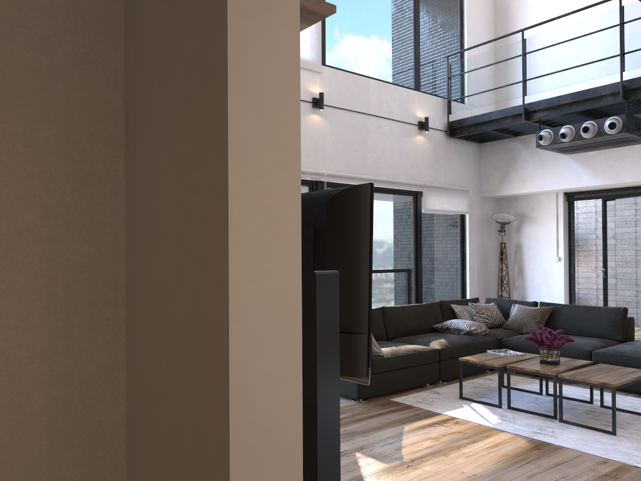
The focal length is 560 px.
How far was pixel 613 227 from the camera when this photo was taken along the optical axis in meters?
7.60

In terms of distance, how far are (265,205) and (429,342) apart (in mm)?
4981

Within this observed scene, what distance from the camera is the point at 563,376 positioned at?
4054mm

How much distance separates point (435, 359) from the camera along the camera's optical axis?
525cm

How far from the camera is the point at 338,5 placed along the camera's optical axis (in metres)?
6.27

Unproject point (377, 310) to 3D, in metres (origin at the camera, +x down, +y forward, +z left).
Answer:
(0.65, 5.85, -0.60)

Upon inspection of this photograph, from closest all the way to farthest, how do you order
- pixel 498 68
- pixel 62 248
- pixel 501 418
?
pixel 62 248, pixel 501 418, pixel 498 68

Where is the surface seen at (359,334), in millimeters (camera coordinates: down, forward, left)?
(316, 2065, -146)

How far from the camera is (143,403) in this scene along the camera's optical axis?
1.01 meters

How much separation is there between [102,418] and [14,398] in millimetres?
161

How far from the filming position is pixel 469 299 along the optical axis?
6.91m

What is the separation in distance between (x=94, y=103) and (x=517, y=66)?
254 inches

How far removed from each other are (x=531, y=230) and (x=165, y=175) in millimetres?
7418

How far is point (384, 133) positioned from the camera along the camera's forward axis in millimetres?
6613

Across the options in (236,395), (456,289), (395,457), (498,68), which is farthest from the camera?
(456,289)

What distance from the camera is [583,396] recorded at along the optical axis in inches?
190

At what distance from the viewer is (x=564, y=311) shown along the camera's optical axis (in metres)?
6.12

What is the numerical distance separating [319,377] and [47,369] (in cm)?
61

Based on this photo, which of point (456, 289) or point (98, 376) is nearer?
point (98, 376)

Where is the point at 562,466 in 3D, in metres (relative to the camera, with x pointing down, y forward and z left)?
(1.27, 3.24, -1.41)

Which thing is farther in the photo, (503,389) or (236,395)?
(503,389)

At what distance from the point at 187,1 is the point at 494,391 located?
4.81m

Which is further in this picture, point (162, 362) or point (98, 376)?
point (98, 376)
